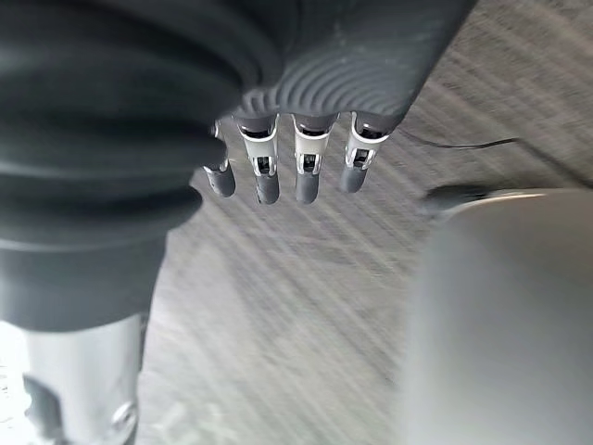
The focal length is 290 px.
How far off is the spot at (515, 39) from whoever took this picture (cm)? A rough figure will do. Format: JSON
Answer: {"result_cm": 48}
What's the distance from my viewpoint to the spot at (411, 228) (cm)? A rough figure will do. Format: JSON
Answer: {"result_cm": 62}
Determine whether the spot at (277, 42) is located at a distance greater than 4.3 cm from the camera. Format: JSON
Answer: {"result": true}
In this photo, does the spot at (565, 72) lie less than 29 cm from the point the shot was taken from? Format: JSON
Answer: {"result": false}
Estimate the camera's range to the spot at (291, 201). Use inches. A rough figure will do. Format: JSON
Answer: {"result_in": 28}
